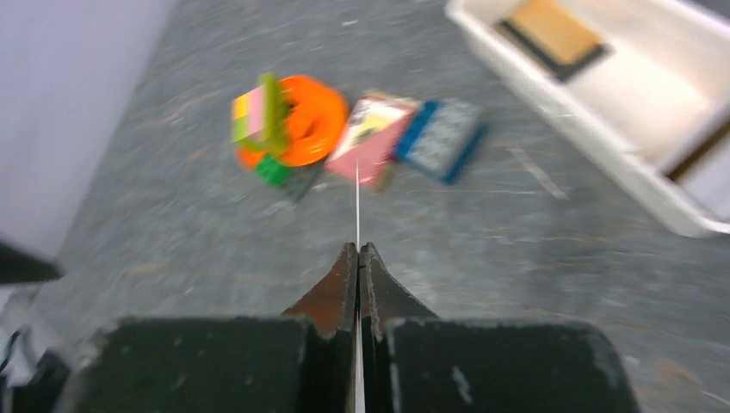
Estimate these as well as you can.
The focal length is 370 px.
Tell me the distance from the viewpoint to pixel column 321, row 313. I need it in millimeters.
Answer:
79 mm
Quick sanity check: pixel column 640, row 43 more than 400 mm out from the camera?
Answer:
no
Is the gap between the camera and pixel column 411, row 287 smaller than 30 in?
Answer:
yes
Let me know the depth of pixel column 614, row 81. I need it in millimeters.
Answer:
306 mm
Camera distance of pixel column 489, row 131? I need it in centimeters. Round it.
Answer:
35 cm
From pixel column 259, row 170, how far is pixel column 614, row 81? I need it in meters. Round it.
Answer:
0.36 m
